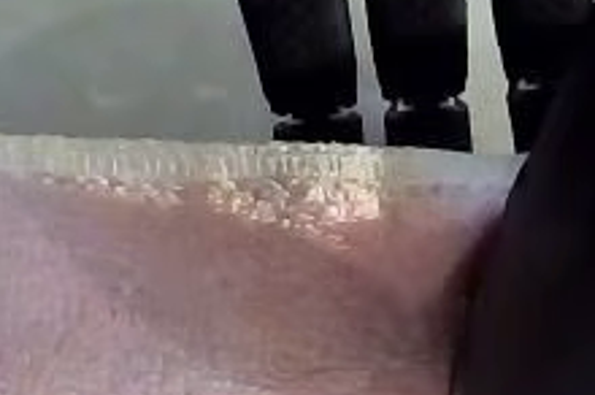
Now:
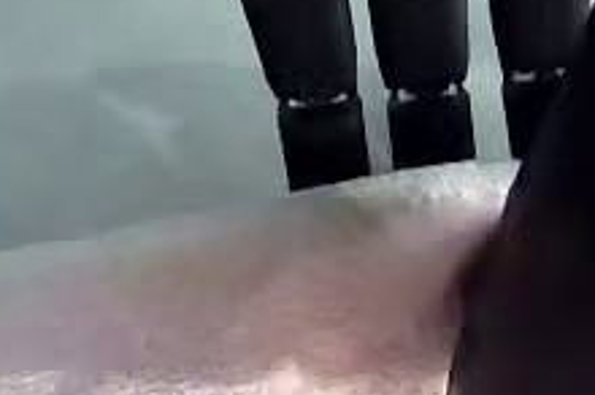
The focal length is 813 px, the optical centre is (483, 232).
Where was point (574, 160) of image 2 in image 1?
on the gripper
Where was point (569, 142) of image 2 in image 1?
on the gripper
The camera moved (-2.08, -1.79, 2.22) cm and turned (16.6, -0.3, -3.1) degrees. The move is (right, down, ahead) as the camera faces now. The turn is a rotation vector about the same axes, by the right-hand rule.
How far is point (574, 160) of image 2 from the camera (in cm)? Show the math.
Same point in image 1: it moves with the camera, so can't triangulate
Depth ≈ 6.7 cm
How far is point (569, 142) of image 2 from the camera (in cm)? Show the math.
Same point in image 1: it moves with the camera, so can't triangulate
Depth ≈ 6.7 cm
